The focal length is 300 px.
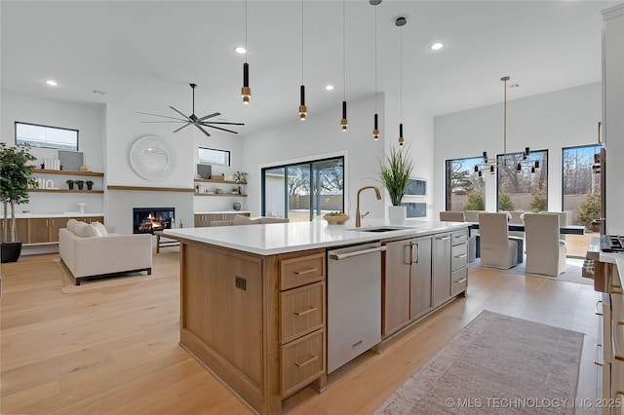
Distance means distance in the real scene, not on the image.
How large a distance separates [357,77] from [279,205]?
438 cm

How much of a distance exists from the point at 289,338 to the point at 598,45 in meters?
5.58

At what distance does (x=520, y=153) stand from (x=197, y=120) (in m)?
6.49

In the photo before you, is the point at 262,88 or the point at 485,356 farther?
the point at 262,88

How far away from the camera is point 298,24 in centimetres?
358

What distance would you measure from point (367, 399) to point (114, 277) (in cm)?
412

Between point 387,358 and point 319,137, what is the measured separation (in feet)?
18.5

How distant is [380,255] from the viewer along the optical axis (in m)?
2.13

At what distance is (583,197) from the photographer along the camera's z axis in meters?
5.58

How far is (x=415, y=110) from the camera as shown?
22.0 ft

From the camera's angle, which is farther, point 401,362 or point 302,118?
point 302,118

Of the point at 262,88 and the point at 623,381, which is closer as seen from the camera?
the point at 623,381

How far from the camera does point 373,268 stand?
2.05 metres

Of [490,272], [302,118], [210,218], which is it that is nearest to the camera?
[302,118]

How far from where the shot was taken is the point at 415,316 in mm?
2537

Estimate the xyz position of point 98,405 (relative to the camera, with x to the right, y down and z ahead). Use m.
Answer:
(-1.13, 1.06, 1.59)

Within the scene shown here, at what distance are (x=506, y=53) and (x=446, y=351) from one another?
4.27 meters

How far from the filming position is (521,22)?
11.7ft

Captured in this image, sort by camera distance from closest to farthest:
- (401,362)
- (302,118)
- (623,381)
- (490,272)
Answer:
(623,381) → (401,362) → (302,118) → (490,272)

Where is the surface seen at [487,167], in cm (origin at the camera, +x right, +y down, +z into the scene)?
(348, -80, 591)

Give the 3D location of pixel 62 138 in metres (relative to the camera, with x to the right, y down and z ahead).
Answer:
(-5.45, -1.50, 6.53)

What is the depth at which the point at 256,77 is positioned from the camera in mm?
5031

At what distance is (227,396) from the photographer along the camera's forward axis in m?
1.67
